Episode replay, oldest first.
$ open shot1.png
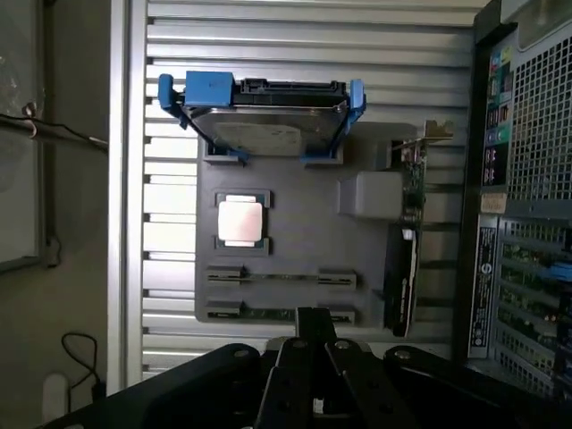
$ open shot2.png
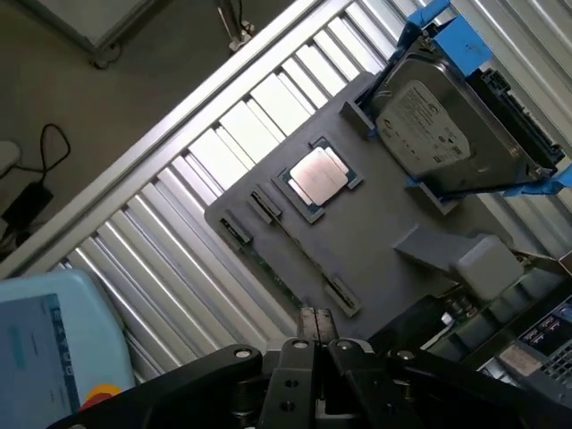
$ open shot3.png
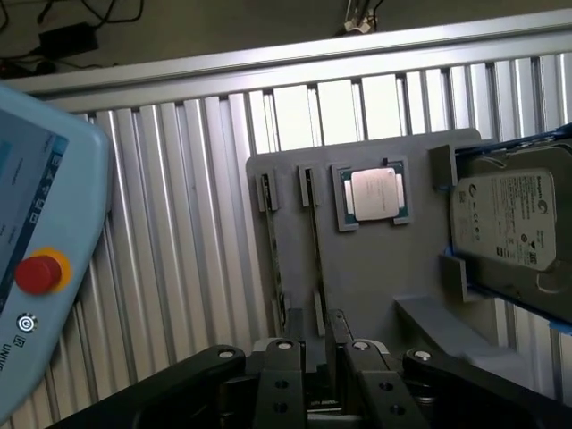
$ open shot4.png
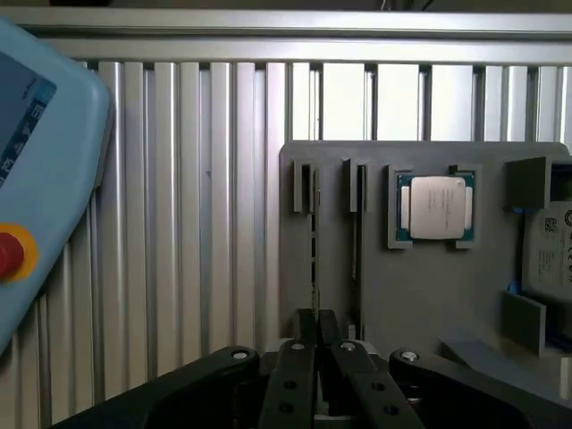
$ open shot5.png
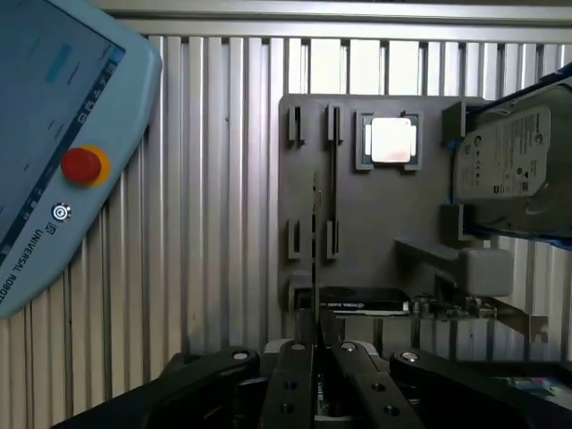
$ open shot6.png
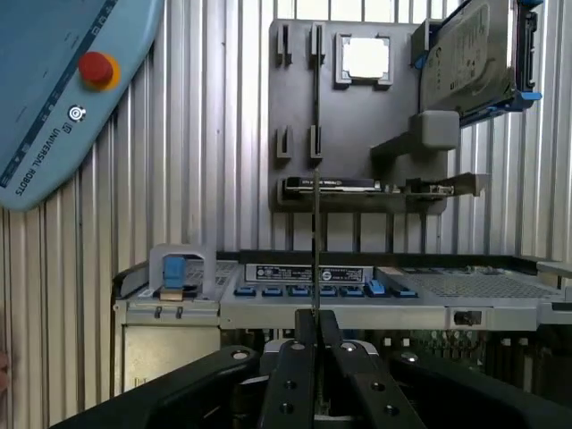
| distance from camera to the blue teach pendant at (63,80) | 0.357 meters |
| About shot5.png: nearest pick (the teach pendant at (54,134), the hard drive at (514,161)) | The hard drive |
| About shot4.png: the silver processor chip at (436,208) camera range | 0.235 meters |
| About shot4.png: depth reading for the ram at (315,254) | 0.251 meters |
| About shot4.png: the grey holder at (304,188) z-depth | 0.232 meters |
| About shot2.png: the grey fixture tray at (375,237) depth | 0.330 meters |
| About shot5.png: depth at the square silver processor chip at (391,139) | 0.333 meters |
